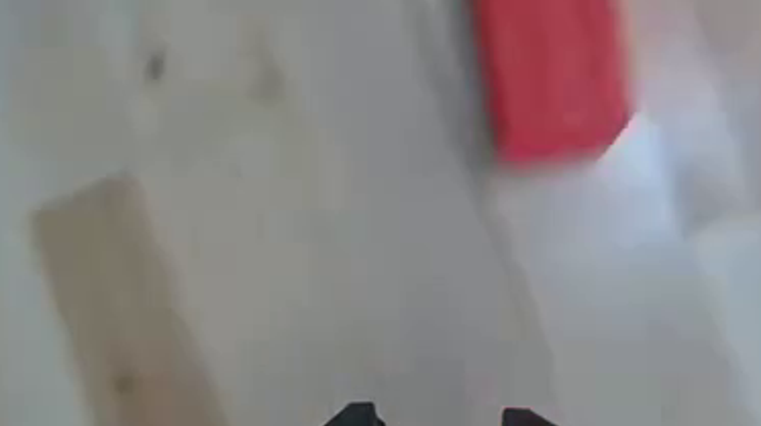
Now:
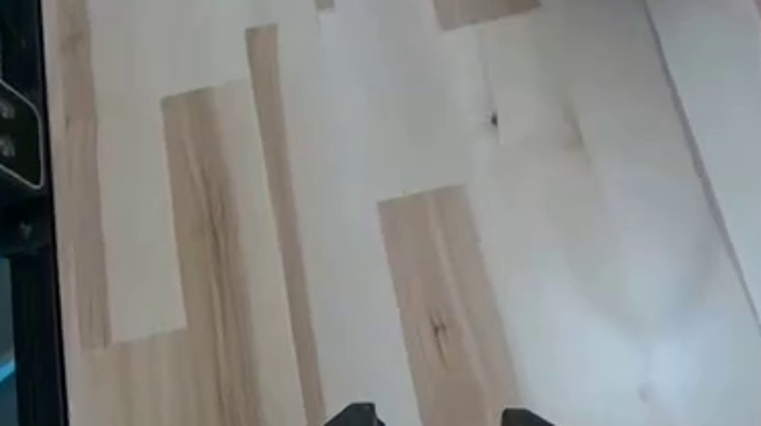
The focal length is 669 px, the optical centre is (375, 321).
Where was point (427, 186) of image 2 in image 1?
[85, 183]
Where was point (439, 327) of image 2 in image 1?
[123, 382]
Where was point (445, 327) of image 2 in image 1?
[130, 380]
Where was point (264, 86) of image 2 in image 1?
out of view
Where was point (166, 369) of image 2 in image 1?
out of view
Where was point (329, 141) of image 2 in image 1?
out of view
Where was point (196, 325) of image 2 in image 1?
out of view
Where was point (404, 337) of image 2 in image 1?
[88, 400]
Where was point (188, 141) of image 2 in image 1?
out of view
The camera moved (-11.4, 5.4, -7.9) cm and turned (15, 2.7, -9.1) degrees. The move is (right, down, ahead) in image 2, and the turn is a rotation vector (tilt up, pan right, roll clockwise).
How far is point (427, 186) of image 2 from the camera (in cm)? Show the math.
Match in image 1: (85, 183)
Lens distortion: small
Corrected for the turn = (85, 183) rotated by (-15, -2.7, 9.1) degrees = (67, 312)
Disparity in x = 67 - 427 = -360 px
Pixels from centre = 67 - 375 = -308 px
Depth = (focal length × move right - pixels from centre × move ahead) / disparity = (669 × (-11.4) - (-308) × (-7.9)) / (-360) = (-7626.6 - 2433.2) / (-360) = -10059.8 / (-360) = 27.9 cm
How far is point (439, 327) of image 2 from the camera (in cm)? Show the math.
Match in image 1: (123, 382)
Lens distortion: small
Corrected for the turn = (123, 382) rotated by (-15, -2.7, 9.1) degrees = (50, 522)
Disparity in x = 50 - 439 = -389 px
Pixels from centre = 50 - 375 = -325 px
Depth = (focal length × move right - pixels from centre × move ahead) / disparity = (669 × (-11.4) - (-325) × (-7.9)) / (-389) = (-7626.6 - 2567.5) / (-389) = -10194.1 / (-389) = 26.2 cm
